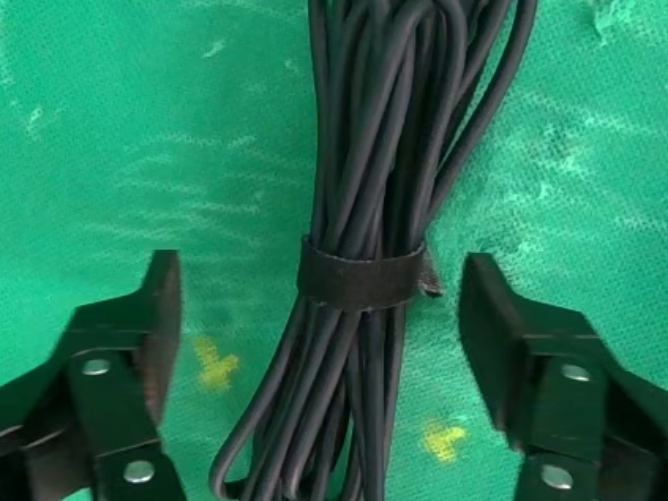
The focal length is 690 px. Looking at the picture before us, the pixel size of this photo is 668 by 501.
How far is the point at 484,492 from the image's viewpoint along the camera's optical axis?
0.628ft

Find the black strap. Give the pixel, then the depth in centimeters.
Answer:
(362, 274), 15.1 centimeters

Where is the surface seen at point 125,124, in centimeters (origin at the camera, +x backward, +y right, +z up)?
(-16.3, -5.1, 3.1)

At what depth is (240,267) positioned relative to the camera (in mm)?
173

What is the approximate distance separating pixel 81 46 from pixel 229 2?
0.037 m

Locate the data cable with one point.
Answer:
(373, 182)

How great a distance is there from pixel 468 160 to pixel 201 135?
0.064 m

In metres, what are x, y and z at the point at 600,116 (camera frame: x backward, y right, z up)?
(-0.164, 0.062, 0.031)

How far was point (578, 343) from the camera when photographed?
13.2cm

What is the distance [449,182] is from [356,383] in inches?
2.05

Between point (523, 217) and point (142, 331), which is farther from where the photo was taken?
point (523, 217)

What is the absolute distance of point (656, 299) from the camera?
176 mm

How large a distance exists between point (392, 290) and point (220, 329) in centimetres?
5.0

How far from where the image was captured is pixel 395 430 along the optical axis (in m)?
0.186

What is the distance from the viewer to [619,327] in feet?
0.584

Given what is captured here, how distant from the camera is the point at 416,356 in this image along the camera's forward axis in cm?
18.1

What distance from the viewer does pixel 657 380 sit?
18.1 cm
